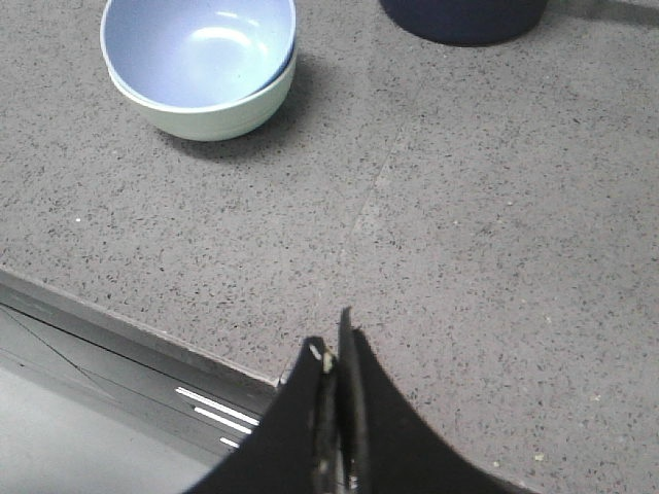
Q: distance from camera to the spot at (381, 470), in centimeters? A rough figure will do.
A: Approximately 6 cm.
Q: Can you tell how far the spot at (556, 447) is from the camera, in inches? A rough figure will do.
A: I'd estimate 10 in.
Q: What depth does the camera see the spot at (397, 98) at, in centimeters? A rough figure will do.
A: I'd say 41 cm.
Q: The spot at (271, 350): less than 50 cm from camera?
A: Yes
